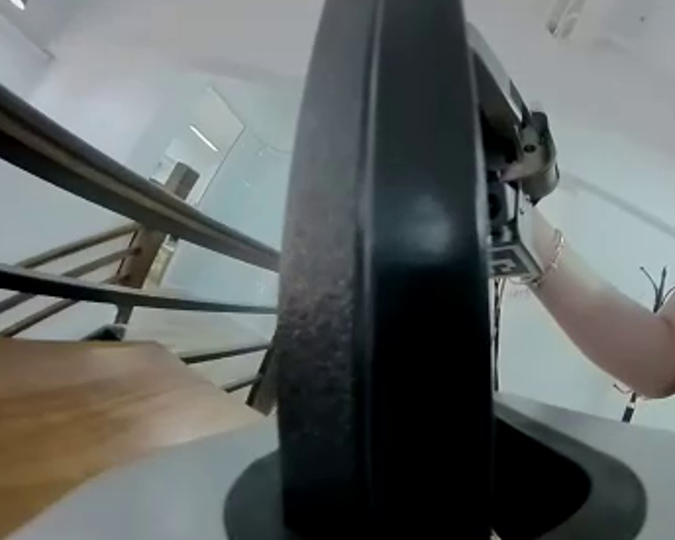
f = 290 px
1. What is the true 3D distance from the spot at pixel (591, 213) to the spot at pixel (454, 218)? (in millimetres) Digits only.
2089
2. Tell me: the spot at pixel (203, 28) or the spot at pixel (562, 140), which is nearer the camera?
spot at pixel (562, 140)
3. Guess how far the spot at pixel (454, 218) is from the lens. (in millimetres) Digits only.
56
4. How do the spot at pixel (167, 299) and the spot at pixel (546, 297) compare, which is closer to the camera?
spot at pixel (546, 297)
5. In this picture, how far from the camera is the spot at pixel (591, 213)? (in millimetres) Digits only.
1399
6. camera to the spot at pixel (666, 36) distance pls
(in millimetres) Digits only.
928
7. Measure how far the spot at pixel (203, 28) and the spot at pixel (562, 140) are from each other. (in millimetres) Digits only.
3385
